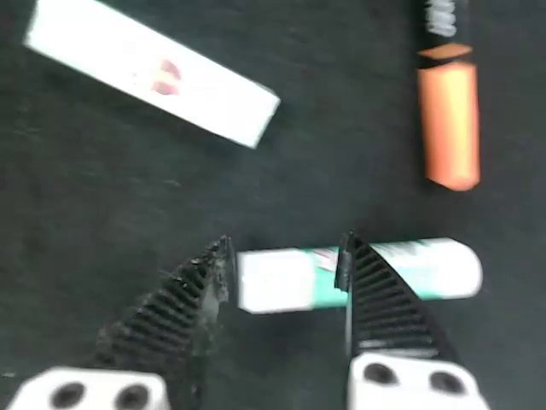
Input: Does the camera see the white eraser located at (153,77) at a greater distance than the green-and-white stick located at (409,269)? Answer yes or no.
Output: No.
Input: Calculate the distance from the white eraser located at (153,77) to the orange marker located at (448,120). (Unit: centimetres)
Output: 9.5
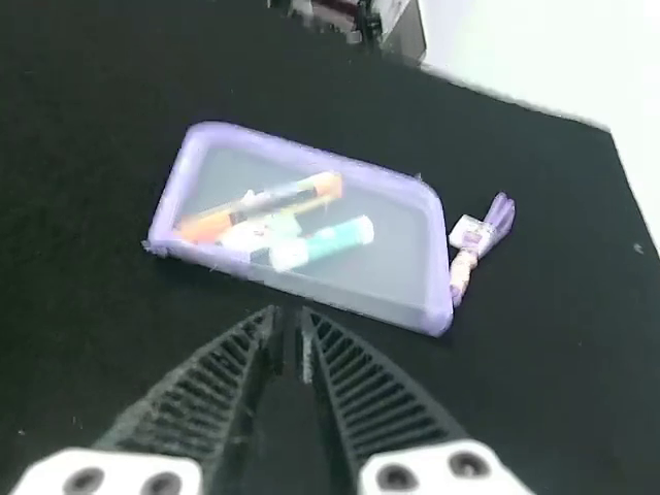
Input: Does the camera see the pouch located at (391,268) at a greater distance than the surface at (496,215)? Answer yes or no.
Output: No.
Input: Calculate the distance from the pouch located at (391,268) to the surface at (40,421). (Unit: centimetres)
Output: 23.7
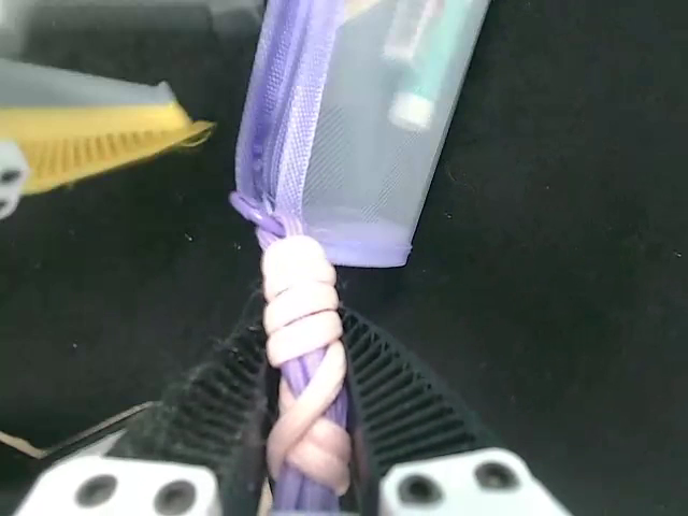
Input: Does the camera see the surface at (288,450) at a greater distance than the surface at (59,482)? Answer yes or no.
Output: Yes.
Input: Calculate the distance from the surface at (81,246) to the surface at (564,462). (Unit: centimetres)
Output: 28.4
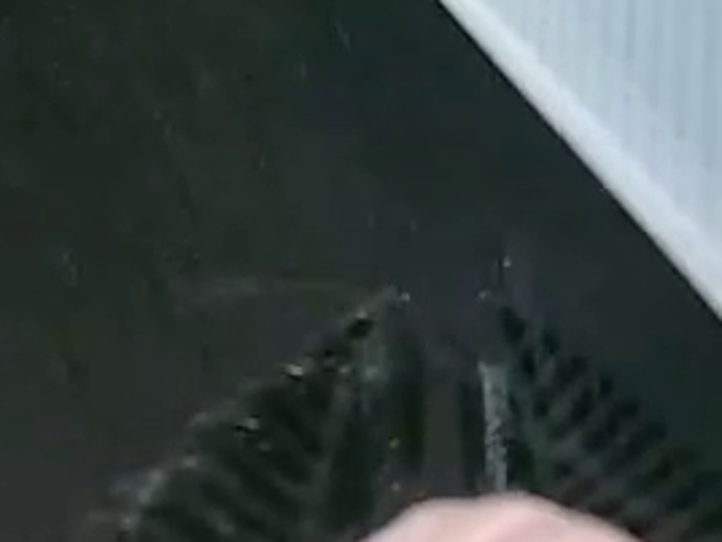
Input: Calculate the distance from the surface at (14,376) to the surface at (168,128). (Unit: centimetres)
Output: 4.6
